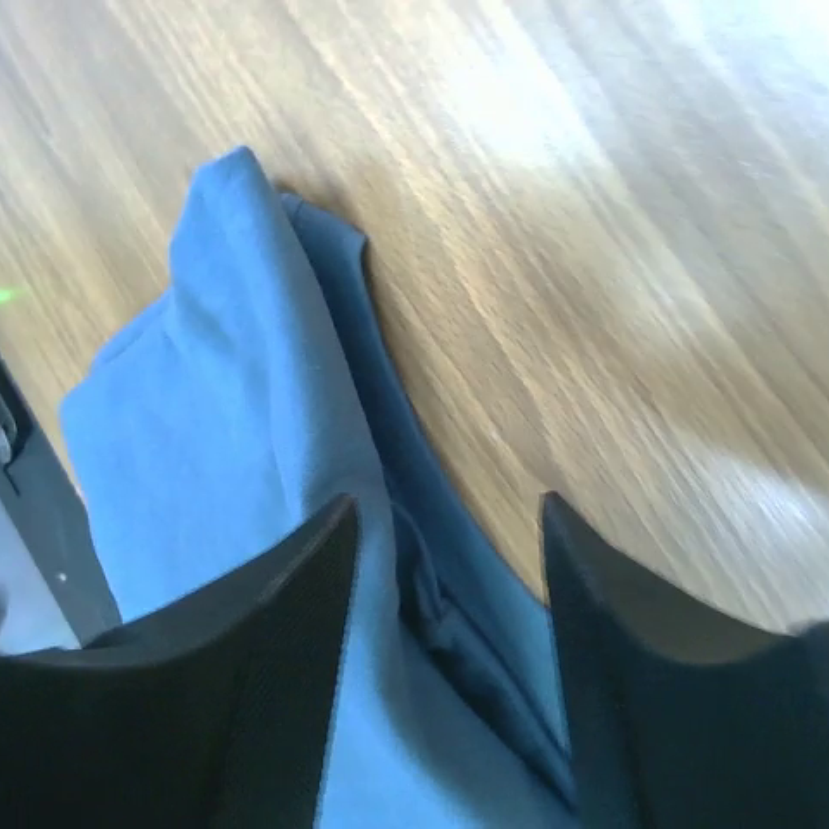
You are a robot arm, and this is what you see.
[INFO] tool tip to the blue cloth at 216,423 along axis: 81 mm
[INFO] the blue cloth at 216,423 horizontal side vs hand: left
